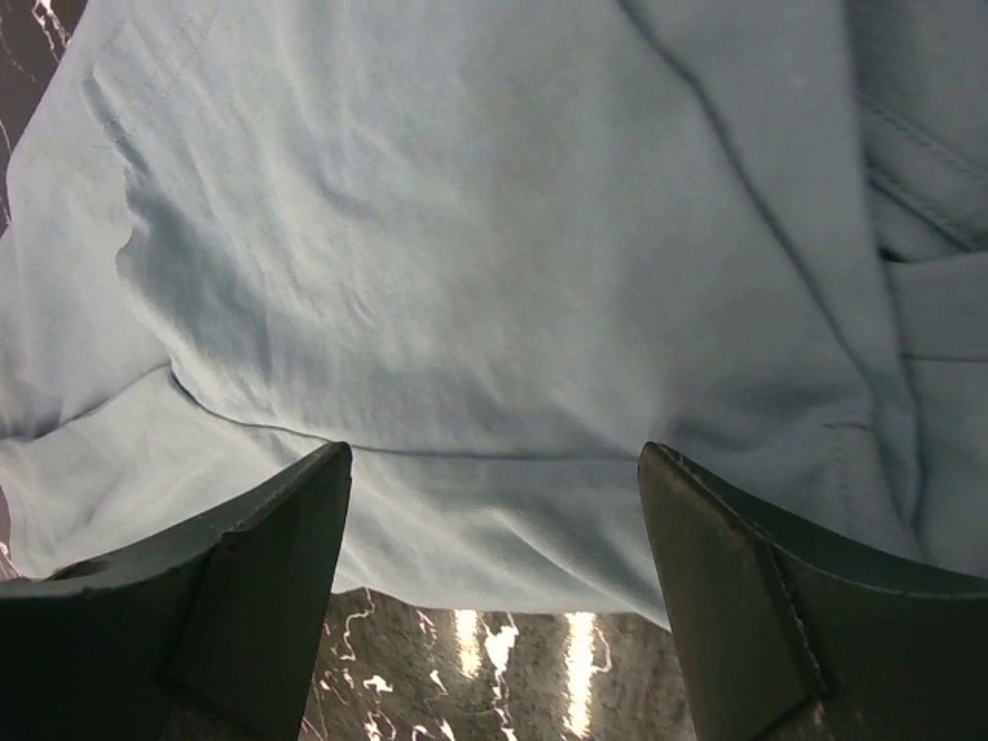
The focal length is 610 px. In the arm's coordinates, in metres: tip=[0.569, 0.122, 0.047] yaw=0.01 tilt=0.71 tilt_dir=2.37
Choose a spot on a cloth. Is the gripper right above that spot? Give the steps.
Cloth: at (496, 246)
Where the gripper would land: (535, 421)
Gap right in the image ≈ -0.014 m
Gap up in the image ≈ 0.046 m
Image right, in the arm's axes = (cos(yaw), sin(yaw)) = (cos(0.01), sin(0.01)) = (1.000, 0.010)
Image up, in the arm's axes = (-sin(yaw), cos(yaw)) = (-0.010, 1.000)
Move = gap right × image right + gap up × image up = -0.014 × (1.000, 0.010) + 0.046 × (-0.010, 1.000) = (-0.014, 0.046) m
Goal = tip + move = (0.569, 0.122) + (-0.014, 0.046) = (0.555, 0.168) m
Length of the move = √((-0.014)² + 0.046²) = 0.048 m
Lined up (within 0.02 m)? 0.048 ≥ 0.02, so no
